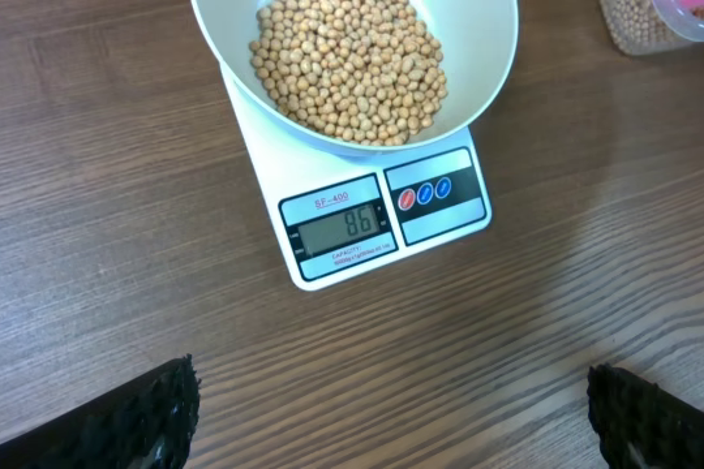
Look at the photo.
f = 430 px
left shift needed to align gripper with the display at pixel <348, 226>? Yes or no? Yes
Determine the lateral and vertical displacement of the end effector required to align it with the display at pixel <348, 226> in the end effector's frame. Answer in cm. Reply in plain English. To line the gripper up with the display at pixel <348, 226> in its own frame, it should move 3.7 cm to the left and 4.7 cm down.
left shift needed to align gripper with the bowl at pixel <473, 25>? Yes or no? No
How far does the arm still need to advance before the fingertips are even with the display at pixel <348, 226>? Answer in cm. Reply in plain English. In the gripper's forward direction, the gap from the tips to the display at pixel <348, 226> measures 18.6 cm.
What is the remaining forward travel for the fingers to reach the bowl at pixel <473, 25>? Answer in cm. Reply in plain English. In the gripper's forward direction, the gap from the tips to the bowl at pixel <473, 25> measures 22.4 cm.
